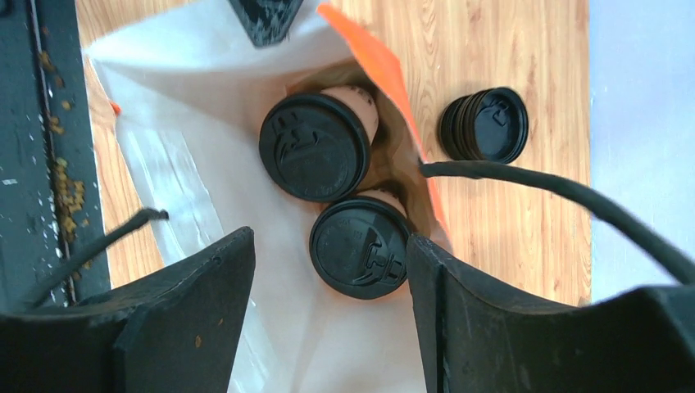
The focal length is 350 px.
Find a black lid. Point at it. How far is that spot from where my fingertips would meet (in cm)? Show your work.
Where the fingertips would meet: at (329, 237), depth ~ 14.9 cm
Black lid: at (361, 231), depth ~ 30.3 cm
Forward = object depth - fingertip depth = 30.3 - 14.9 = 15.4 cm
Right of the fingertips ~ 2.1 cm
Down from the fingertips ~ 1.4 cm
Straight-line distance = sqrt(forward**2 + right**2 + down**2) = sqrt(15.4**2 + 2.1**2 + 1.4**2) = 15.6 cm
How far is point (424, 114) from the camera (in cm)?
46.0
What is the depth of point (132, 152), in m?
0.161
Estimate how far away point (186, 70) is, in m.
0.166
